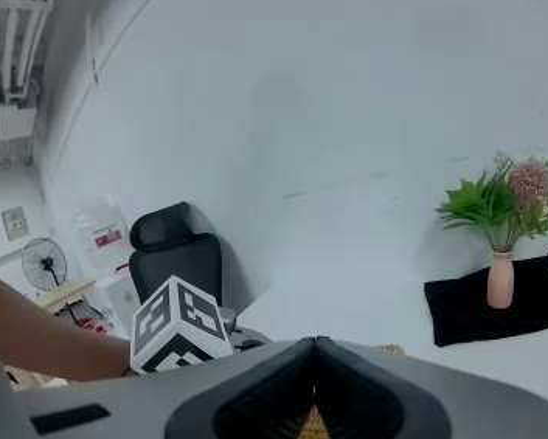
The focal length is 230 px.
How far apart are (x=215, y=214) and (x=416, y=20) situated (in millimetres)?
869

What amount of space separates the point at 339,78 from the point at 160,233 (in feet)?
2.903

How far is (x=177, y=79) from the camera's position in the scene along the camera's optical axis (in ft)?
2.758

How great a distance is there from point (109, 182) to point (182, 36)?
1077 millimetres

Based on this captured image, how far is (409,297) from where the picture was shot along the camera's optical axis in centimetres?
50.0

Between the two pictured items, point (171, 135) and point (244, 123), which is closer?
point (244, 123)

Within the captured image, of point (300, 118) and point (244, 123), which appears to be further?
point (244, 123)

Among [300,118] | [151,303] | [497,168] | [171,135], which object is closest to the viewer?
[151,303]

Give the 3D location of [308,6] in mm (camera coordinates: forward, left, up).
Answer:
(503, -67, 575)

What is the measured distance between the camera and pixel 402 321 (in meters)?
0.430

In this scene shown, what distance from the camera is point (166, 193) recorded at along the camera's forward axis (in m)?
1.053

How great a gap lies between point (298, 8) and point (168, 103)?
0.632 m

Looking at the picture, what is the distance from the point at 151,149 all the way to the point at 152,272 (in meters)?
0.551

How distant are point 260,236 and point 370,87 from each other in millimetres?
562

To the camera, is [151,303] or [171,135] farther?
[171,135]

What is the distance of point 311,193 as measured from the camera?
25.62 inches

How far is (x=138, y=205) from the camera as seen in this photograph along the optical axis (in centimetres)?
124.8

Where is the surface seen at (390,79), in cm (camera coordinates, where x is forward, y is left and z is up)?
(45.3, -25.8, 33.0)

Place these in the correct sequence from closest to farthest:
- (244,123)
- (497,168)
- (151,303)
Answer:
(151,303) → (497,168) → (244,123)

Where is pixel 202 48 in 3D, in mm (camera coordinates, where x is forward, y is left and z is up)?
(735, 274, 602)

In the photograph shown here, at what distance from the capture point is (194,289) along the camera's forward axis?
0.743 ft

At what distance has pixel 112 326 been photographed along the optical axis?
4.332 feet

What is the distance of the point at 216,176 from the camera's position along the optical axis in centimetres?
84.3
